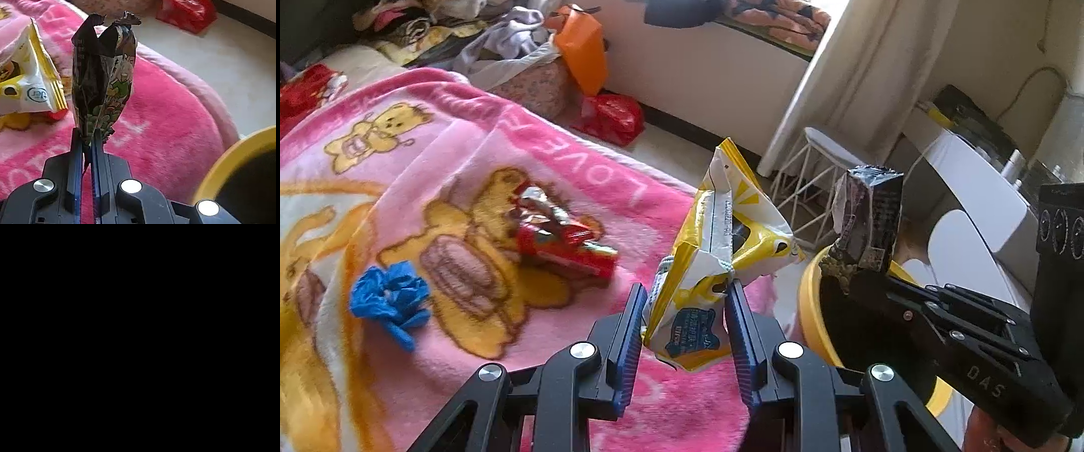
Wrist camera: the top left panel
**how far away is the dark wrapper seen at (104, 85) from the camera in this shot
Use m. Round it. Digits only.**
0.10

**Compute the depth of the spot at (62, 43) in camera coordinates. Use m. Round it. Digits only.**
0.42

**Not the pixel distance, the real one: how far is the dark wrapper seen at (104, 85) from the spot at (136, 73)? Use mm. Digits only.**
269

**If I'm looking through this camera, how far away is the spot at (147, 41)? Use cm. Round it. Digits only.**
133

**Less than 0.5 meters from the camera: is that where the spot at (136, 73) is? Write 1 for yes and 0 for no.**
1

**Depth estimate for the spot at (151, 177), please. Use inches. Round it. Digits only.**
11

